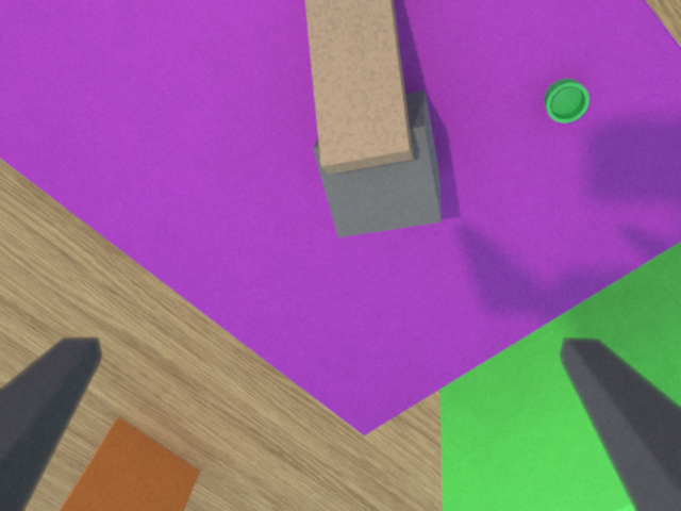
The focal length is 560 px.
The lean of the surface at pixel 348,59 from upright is 50 degrees.
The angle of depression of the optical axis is 58 degrees.
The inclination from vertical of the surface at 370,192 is 90 degrees.
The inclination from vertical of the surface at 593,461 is 0 degrees.
